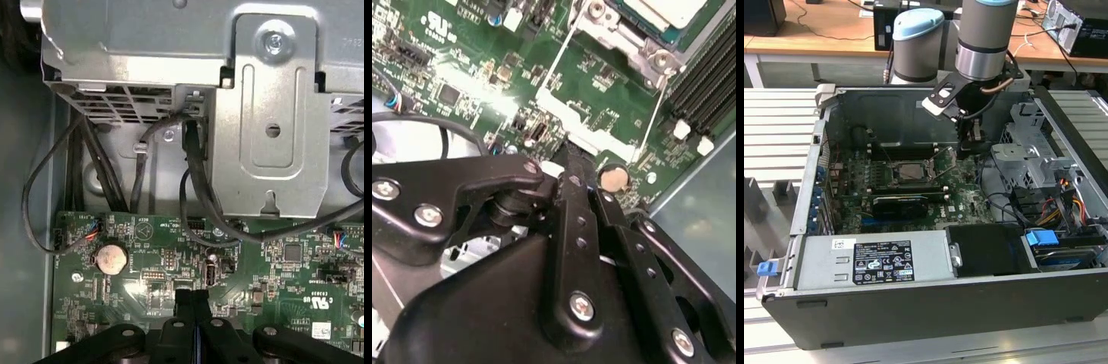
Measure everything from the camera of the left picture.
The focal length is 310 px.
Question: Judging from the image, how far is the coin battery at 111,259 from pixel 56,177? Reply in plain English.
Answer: I'd say 6.7 centimetres.

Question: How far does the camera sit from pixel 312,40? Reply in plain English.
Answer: The camera is 12.8 centimetres from pixel 312,40.

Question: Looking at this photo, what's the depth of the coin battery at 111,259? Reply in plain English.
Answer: It's about 19.9 centimetres away.

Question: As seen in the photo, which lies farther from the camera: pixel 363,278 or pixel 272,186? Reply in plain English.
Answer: Pixel 363,278, I'd say.

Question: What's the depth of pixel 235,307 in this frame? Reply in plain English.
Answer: About 20.7 centimetres.

